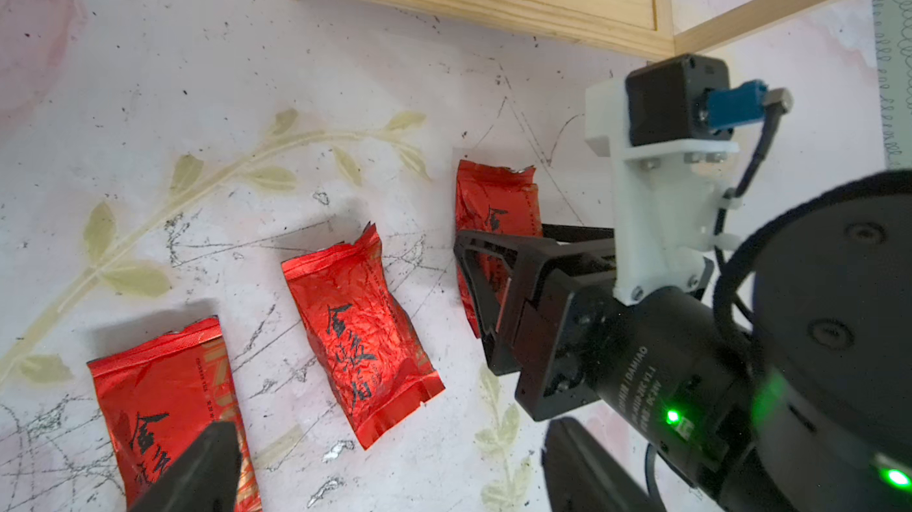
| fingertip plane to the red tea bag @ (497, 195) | 17.4 cm |
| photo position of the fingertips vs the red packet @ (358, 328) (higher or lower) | lower |
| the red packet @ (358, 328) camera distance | 21.9 cm |
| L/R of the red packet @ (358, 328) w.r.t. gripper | left |
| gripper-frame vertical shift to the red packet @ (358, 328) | 6.5 cm down |
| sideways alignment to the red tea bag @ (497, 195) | 6.4 cm to the right |
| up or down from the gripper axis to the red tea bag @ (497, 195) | down |
